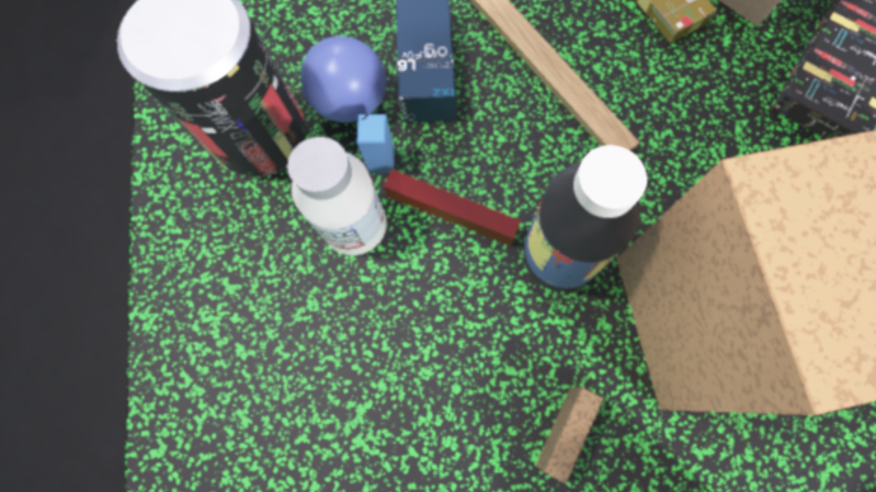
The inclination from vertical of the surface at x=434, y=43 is 90°.
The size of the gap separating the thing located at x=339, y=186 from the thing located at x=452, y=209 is 0.7 cm.
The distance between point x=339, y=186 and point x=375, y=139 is 6.8 cm.
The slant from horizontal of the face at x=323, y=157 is 0°.
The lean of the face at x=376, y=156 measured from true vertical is 0°.
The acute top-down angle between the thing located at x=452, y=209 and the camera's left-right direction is 23°.
